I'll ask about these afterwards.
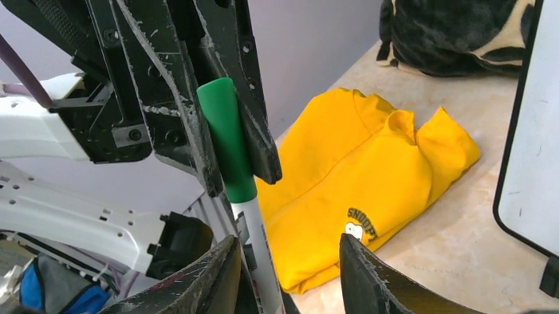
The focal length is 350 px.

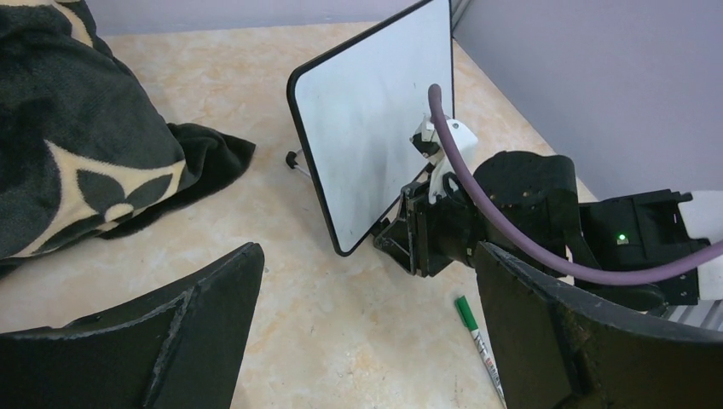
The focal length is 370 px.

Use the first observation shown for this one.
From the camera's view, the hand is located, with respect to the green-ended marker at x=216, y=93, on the right.
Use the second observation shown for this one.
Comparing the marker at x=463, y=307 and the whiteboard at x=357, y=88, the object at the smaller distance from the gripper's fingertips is the whiteboard.
